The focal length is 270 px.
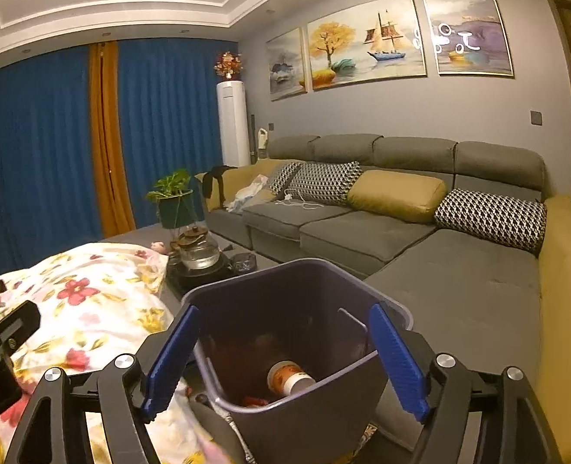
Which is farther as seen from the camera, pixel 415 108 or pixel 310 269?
pixel 415 108

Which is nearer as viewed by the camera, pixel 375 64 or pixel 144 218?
pixel 375 64

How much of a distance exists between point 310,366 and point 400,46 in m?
2.24

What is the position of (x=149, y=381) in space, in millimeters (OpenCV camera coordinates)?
(-40, 43, 62)

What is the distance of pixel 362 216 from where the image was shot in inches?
63.99

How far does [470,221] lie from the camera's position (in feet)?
3.80

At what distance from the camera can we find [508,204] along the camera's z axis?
1.01 metres

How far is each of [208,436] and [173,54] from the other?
11.828ft

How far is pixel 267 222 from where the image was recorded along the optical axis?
1.82m

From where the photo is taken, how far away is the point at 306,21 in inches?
84.69

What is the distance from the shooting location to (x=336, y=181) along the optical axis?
188.9 centimetres

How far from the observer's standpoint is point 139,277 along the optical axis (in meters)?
0.41

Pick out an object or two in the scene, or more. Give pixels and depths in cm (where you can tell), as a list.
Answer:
- glass teapot (198, 255)
- paper cup (290, 380): 39.5 cm
- potted plant (174, 203): 113.9 cm

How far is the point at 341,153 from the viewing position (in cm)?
213.4

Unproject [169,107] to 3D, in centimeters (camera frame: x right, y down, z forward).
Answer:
(-136.1, -148.2, 271.5)

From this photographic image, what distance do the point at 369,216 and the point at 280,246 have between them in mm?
605

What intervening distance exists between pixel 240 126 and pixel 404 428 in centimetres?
323.0

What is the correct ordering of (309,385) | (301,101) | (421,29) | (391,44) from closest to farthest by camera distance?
1. (309,385)
2. (421,29)
3. (391,44)
4. (301,101)
